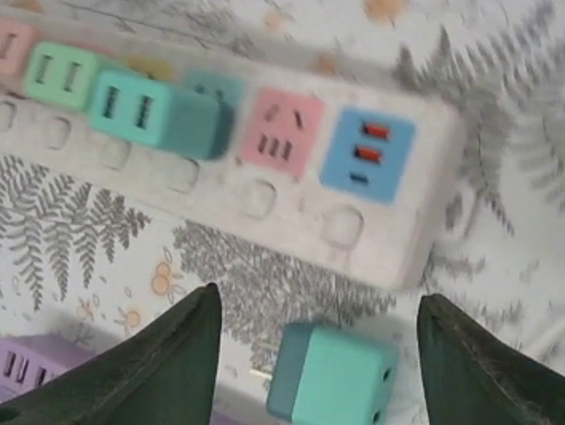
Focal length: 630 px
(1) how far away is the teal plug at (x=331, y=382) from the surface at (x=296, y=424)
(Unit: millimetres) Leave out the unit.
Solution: 24
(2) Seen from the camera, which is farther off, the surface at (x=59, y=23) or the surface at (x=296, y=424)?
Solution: surface at (x=59, y=23)
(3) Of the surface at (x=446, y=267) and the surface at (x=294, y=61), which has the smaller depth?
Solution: surface at (x=446, y=267)
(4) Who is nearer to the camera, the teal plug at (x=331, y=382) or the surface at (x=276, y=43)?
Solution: teal plug at (x=331, y=382)
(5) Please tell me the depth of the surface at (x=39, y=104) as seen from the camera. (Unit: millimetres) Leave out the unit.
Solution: 341
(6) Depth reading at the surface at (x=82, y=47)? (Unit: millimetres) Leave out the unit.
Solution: 333
